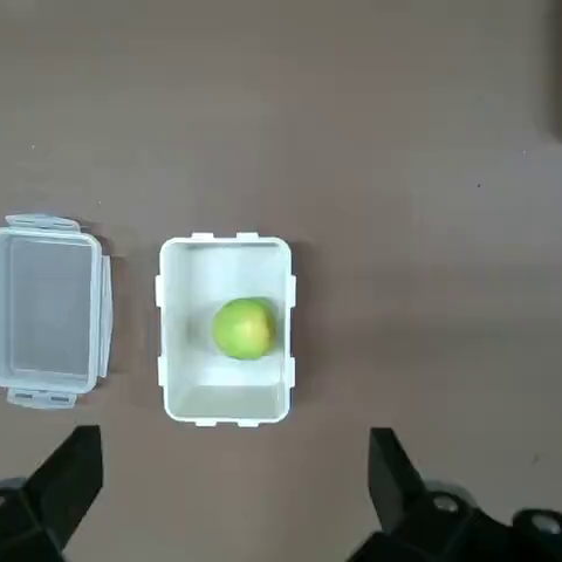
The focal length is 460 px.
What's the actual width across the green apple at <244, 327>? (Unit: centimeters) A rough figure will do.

8 centimeters

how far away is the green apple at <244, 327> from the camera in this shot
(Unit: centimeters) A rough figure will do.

56 centimeters

